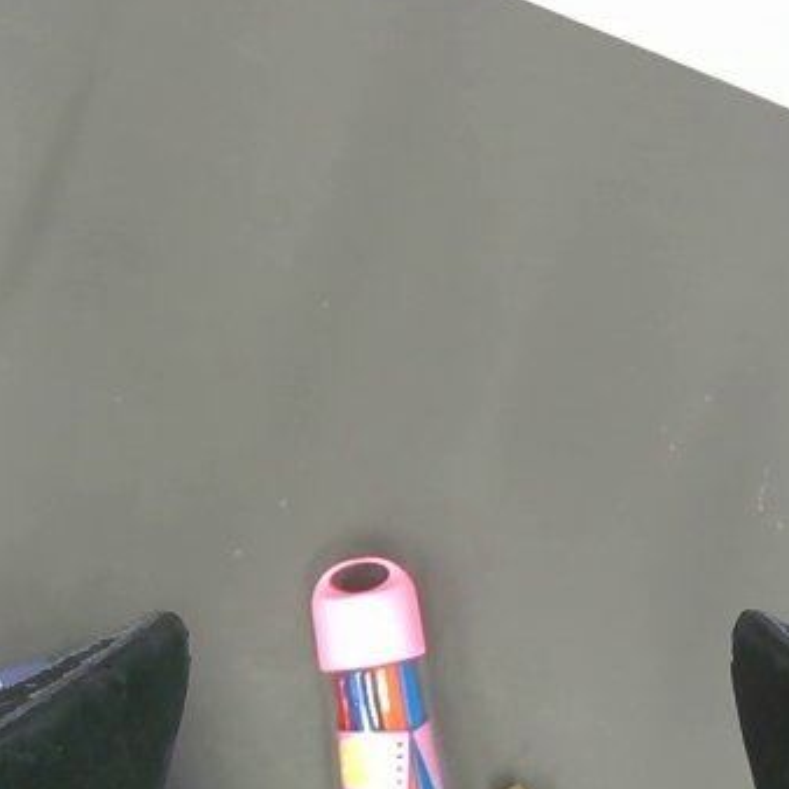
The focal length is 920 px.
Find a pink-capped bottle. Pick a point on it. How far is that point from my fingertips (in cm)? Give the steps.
Where the fingertips would meet: pixel (457, 629), depth: about 14.9 cm
Pink-capped bottle: pixel (369, 626), depth: about 35.4 cm
Ahead = object depth - fingertip depth = 35.4 - 14.9 = 20.5 cm
Right of the fingertips: about -3.9 cm
Down from the fingertips: about 2.7 cm
Total distance = sqrt(ahead^2 + right^2 + down^2) = sqrt(20.5^2 + (-3.9)^2 + 2.7^2) = 21.0 cm
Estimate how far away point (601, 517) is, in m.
0.410
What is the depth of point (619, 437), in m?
0.413
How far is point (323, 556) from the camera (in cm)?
39.0
